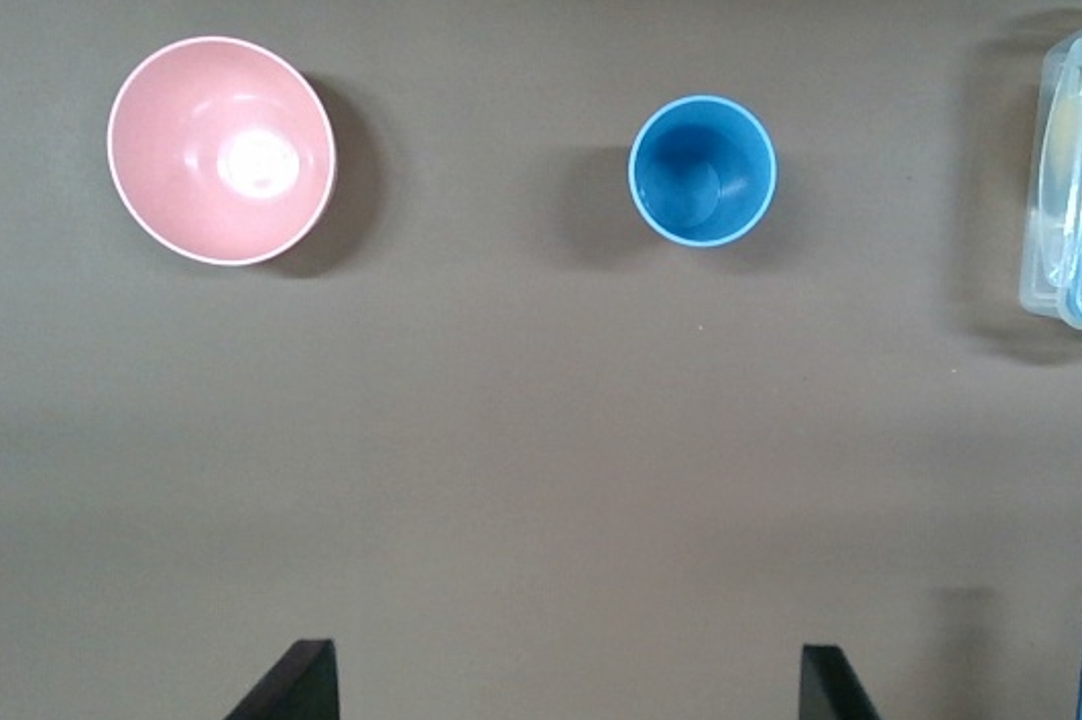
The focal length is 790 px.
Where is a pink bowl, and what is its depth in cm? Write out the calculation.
Pixel: (218, 147)
Opposite edges: (165, 244), (277, 57)
Span in the image = sqrt((277 - 165)^2 + (244 - 57)^2) = 218 px
Physical span ≈ 13.5 cm
Distance from the camera = focal length * physical span / span in the image = 790 * 13.5 / 218 = 48.9 cm
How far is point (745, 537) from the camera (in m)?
0.583
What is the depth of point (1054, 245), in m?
0.514
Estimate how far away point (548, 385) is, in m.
0.559
